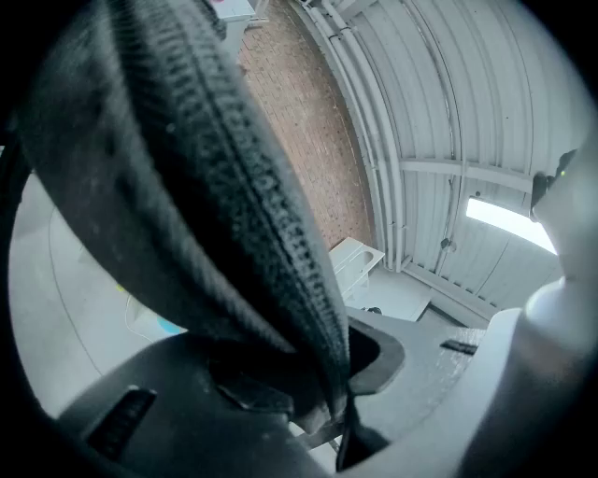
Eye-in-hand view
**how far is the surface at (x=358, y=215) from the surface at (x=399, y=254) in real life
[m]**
Approx. 0.95 m.

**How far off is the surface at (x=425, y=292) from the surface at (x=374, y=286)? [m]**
Approx. 0.91 m.

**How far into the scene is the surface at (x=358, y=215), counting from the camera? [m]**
Approx. 1.84 m.

